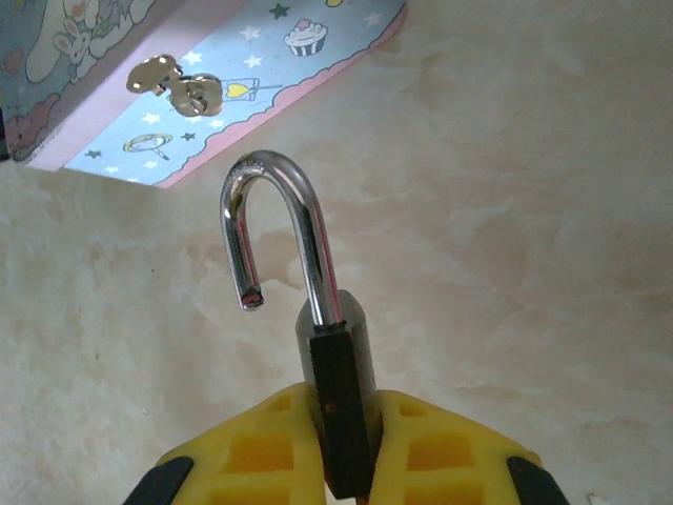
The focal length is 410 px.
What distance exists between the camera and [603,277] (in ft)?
0.428

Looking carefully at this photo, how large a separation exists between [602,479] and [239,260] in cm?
13.2

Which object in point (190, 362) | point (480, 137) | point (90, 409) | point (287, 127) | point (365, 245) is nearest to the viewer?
point (480, 137)

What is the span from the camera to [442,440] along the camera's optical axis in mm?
69

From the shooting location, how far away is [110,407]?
0.854 feet

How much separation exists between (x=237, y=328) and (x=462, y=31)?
0.167 meters

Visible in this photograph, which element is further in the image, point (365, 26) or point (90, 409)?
point (90, 409)

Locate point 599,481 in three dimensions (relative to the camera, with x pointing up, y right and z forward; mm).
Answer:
(-72, 83, 129)

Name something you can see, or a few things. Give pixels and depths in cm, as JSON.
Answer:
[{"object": "silvery shackle", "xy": [279, 225], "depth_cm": 19.7}, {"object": "padlock", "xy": [339, 400], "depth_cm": 7.3}]

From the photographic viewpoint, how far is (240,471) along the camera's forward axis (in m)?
0.061

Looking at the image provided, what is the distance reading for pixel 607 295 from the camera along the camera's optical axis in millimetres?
130

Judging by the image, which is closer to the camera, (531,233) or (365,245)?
(531,233)

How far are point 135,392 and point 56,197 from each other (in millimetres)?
164

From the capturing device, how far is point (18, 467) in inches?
12.53

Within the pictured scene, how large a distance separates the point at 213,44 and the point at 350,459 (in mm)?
136

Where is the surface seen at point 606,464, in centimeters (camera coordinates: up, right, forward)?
(-6.7, 8.4, 12.8)

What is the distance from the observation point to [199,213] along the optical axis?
225 millimetres

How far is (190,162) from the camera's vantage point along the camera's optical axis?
21.6 centimetres
